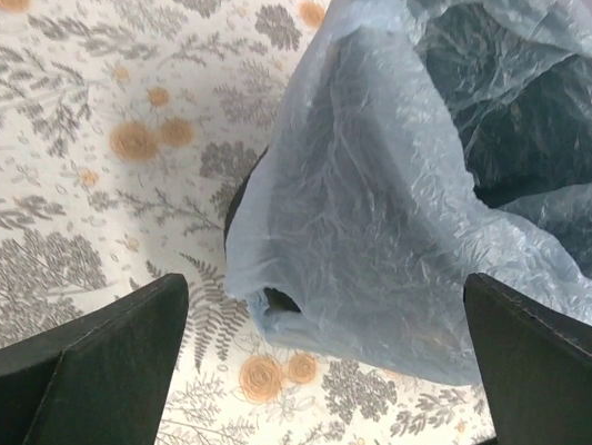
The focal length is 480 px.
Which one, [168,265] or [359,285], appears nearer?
[359,285]

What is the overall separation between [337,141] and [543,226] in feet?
0.64

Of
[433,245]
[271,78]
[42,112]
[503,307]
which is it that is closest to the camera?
[503,307]

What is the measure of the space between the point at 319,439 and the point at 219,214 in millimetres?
224

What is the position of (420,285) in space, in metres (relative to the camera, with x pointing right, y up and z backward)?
(0.055, -0.028, -0.207)

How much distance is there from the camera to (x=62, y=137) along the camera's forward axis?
0.41 m

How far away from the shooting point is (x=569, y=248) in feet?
1.00

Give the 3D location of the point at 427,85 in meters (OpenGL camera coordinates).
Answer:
(0.056, 0.059, -0.199)

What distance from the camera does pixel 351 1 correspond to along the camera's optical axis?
0.21 metres

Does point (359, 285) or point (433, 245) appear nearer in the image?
point (433, 245)

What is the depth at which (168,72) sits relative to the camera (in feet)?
1.56

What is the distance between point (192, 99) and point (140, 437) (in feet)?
1.33

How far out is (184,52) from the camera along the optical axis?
0.49m

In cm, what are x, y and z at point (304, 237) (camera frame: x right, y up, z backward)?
(0.5, -0.8, -25.1)

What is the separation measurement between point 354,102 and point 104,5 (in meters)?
0.37

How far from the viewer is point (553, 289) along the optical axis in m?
0.21

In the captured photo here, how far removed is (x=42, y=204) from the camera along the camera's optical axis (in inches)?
15.41

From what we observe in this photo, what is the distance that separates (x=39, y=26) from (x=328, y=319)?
1.225 ft

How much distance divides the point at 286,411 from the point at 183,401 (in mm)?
90

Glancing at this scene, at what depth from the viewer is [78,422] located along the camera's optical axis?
8.9 cm

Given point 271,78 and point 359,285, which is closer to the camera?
point 359,285

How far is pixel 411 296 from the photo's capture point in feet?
0.70

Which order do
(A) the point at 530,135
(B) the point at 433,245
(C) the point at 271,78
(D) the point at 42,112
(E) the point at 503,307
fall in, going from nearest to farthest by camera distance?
(E) the point at 503,307 → (B) the point at 433,245 → (A) the point at 530,135 → (D) the point at 42,112 → (C) the point at 271,78
